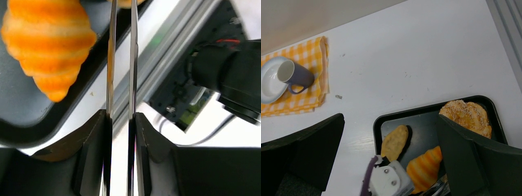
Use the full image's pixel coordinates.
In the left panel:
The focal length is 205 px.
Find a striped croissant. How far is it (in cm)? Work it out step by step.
Location: (48, 32)
Opposite edges: (6, 47), (84, 10)
Apparent size = sqrt((84 - 6)^2 + (47 - 10)^2) = 86 px
Actual size ≈ 7.8 cm
Distance from the camera = focal length * actual size / apparent size = 205 * 7.8 / 86 = 18.6 cm
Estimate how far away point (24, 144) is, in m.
0.22
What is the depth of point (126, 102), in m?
0.30
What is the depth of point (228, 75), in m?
0.23
